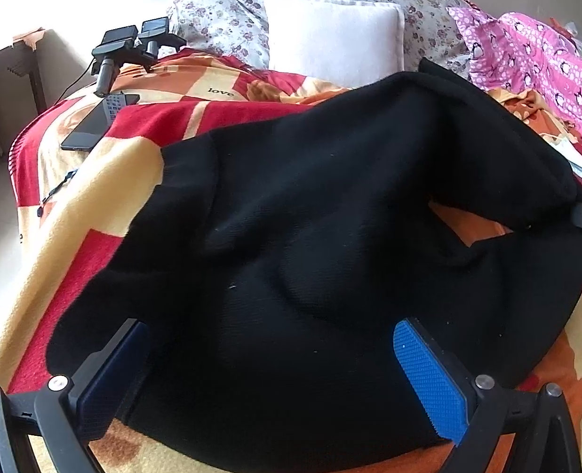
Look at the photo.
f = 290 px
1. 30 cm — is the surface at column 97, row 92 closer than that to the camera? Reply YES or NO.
NO.
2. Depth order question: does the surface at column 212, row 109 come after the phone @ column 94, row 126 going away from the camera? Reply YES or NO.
NO.
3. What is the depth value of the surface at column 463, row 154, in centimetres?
Maybe 20.7 cm.
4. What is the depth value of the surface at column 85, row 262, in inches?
The camera is 7.2 in from the surface at column 85, row 262.
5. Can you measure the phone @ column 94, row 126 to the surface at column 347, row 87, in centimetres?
Best guess: 56.6 cm.
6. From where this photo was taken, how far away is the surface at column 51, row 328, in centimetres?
14.1 cm.
